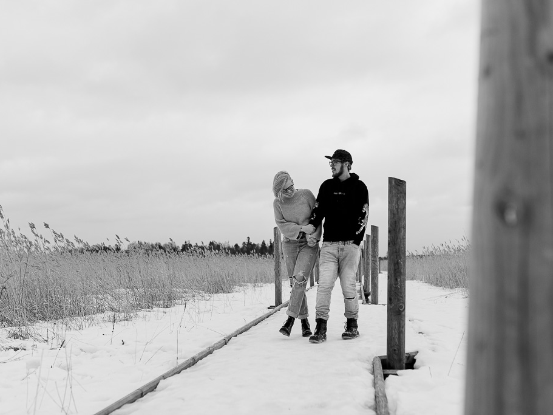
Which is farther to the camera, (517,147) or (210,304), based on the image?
(210,304)

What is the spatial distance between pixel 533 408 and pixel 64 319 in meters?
7.28

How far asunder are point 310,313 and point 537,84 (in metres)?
8.02

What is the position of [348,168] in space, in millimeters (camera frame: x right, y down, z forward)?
(861, -462, 5687)

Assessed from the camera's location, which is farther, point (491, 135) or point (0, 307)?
point (0, 307)

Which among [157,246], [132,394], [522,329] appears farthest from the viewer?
[157,246]

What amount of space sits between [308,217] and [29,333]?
3.67 m

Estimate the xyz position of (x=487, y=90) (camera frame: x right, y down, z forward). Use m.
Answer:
(0.58, -0.32, 1.31)

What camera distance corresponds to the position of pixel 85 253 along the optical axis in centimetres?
1078

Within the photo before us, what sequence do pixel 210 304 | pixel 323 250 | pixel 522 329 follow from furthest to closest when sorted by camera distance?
pixel 210 304, pixel 323 250, pixel 522 329

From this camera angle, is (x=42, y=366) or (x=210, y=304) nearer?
(x=42, y=366)

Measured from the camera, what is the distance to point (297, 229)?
18.8 feet

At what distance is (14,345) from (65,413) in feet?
8.56

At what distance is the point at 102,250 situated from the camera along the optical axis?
11.8 meters

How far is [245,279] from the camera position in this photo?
622 inches

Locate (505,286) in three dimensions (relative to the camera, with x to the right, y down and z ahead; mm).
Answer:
(602, 208, 1245)

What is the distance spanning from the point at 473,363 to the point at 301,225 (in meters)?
4.52

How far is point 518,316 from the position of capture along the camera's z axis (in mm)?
1225

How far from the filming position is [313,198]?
6002mm

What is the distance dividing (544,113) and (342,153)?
4392mm

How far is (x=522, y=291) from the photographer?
1.23 metres

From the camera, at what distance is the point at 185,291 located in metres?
11.3

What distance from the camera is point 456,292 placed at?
11388 mm
